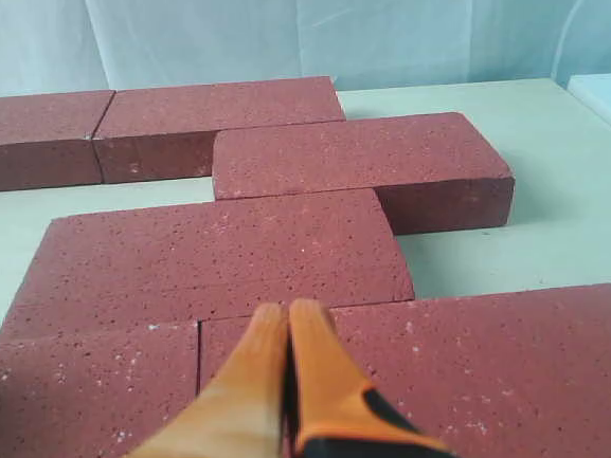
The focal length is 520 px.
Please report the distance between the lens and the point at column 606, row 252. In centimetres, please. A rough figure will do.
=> It's about 41 centimetres away.
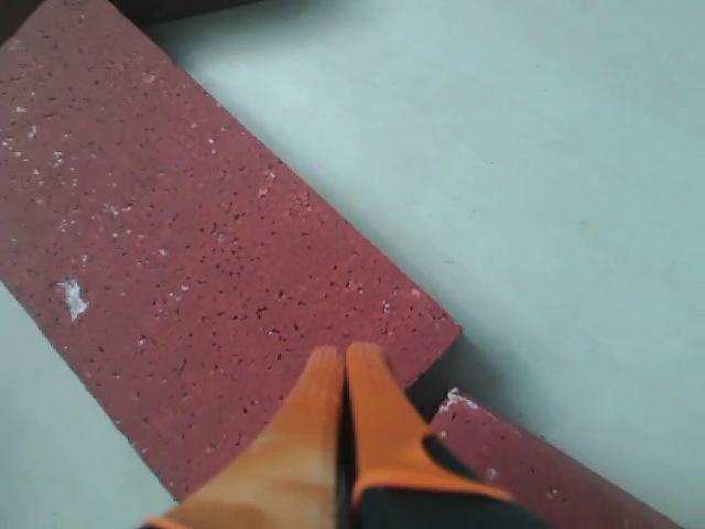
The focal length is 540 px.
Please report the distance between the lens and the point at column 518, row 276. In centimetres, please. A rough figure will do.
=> It's about 24 centimetres away.
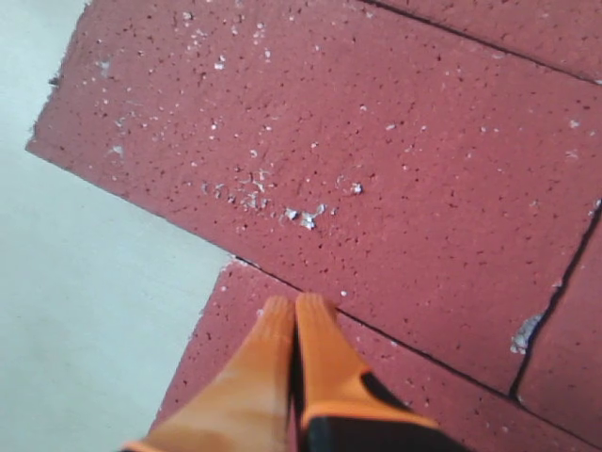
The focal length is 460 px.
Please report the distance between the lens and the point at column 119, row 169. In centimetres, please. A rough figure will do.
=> It's about 22 centimetres away.
